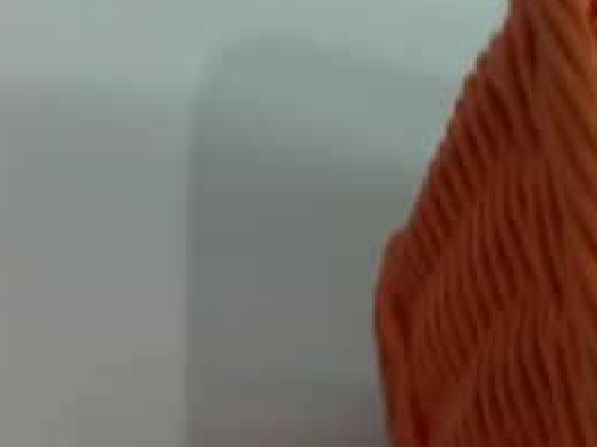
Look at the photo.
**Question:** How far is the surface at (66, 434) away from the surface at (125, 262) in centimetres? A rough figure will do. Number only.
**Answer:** 4

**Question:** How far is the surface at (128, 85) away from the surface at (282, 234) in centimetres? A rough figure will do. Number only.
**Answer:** 5

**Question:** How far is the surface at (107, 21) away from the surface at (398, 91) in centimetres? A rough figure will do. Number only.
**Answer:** 8

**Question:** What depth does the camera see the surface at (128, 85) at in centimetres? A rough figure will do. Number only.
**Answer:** 34

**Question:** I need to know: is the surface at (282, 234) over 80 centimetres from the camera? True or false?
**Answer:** false

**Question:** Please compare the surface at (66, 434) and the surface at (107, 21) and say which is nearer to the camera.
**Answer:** surface at (66, 434)

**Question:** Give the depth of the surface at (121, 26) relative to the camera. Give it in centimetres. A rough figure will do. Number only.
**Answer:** 35

